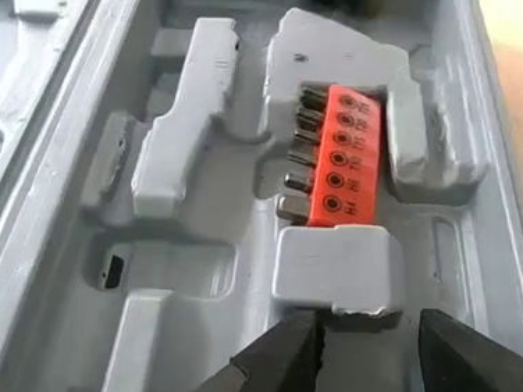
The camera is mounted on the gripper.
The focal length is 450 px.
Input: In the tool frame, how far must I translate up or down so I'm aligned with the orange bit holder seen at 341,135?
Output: 4.2 centimetres up.
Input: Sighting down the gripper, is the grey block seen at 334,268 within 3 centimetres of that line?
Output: Yes.
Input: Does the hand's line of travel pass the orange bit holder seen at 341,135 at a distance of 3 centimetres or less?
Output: No.
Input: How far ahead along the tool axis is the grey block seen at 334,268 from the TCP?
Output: Roughly 1.0 centimetres.
